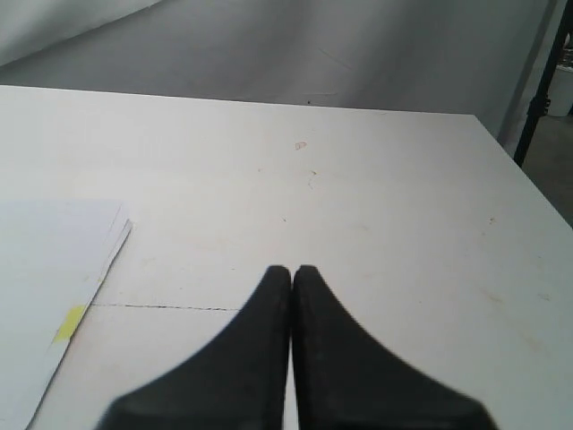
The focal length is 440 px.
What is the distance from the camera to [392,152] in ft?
1.905

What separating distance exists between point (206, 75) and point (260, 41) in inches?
5.36

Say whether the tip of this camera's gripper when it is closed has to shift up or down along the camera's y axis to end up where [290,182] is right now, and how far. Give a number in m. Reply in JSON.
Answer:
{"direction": "up", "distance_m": 0.051}

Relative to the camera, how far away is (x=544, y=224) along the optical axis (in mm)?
469

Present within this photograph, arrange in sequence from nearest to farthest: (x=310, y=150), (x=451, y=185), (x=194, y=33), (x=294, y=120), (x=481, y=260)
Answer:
(x=481, y=260) → (x=451, y=185) → (x=310, y=150) → (x=294, y=120) → (x=194, y=33)

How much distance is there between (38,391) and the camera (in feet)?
0.890

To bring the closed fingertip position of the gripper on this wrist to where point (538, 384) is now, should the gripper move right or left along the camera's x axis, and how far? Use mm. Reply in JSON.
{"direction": "right", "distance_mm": 172}

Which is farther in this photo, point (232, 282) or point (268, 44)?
point (268, 44)

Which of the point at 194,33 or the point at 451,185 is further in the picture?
the point at 194,33

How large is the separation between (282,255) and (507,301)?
0.627 ft

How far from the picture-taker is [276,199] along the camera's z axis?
467mm

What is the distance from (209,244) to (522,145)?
984 mm

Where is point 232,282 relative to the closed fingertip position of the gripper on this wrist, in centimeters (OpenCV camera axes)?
(-4.5, 3.6, 24.1)

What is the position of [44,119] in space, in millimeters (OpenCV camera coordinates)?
(-312, -101, 575)

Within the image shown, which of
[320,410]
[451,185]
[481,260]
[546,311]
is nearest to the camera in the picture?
[320,410]

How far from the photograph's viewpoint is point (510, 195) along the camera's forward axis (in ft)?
1.682

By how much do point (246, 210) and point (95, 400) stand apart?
221 mm

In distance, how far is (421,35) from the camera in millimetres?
938

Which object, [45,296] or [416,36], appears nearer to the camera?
[45,296]

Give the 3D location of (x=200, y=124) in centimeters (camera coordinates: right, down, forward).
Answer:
(-11.6, -10.0, 60.4)

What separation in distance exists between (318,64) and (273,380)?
0.947m

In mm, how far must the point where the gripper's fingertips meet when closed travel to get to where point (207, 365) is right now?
54

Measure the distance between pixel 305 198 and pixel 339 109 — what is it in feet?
0.861

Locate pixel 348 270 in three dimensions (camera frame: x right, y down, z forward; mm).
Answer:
(55, 64, 383)

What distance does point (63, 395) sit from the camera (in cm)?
27.1

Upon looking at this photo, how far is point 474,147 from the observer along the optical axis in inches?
24.22

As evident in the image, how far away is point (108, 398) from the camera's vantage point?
27.2cm
